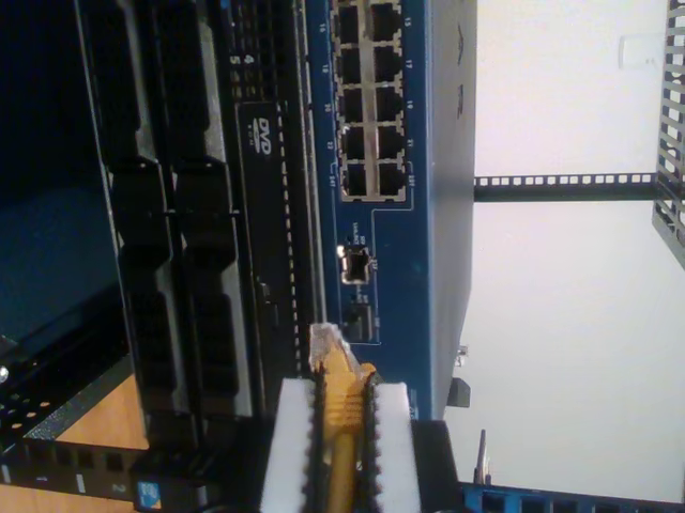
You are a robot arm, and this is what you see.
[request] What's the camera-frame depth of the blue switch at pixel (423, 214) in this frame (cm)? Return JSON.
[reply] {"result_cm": 25.0}
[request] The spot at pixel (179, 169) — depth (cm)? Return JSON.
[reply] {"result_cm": 25.5}
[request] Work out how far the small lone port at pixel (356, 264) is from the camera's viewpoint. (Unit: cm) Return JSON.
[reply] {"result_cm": 26.2}
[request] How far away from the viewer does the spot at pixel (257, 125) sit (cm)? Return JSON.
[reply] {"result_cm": 24.4}
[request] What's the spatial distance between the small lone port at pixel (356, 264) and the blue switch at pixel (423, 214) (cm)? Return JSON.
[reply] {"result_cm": 3.4}
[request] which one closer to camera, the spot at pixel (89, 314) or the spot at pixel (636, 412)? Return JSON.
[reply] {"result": "spot at pixel (89, 314)"}
